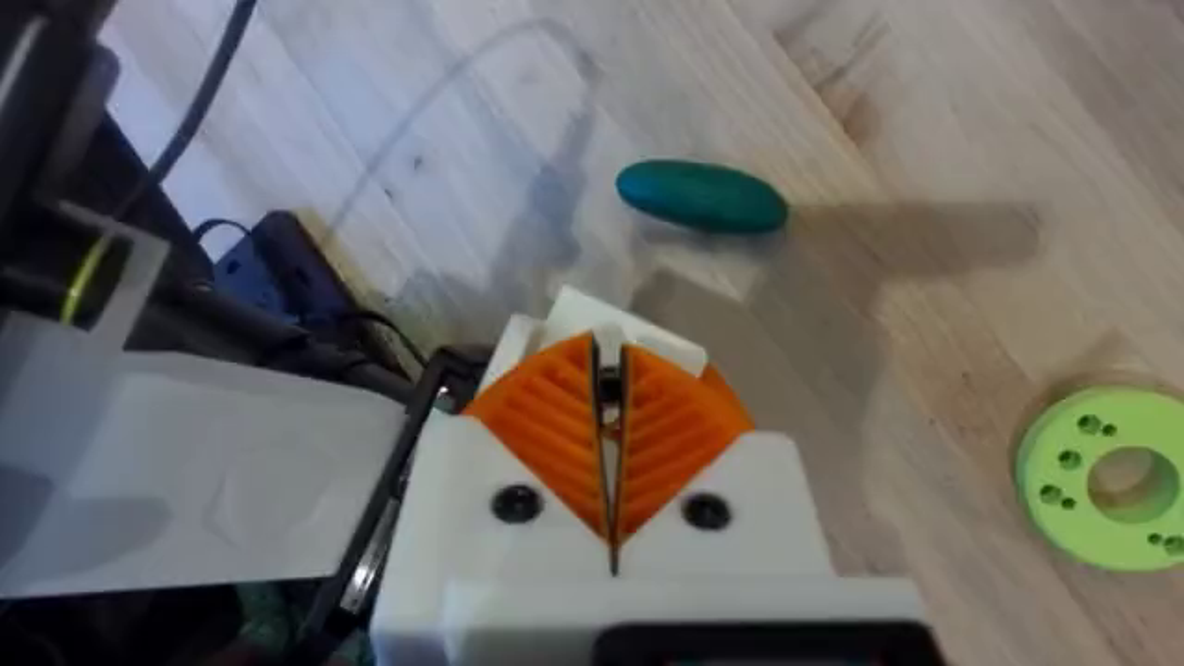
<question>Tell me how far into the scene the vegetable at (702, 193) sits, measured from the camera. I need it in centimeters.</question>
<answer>approx. 34.4 cm</answer>
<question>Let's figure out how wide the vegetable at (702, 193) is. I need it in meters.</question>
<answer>approx. 0.034 m</answer>
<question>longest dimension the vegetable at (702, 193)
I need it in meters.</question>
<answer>approx. 0.090 m</answer>
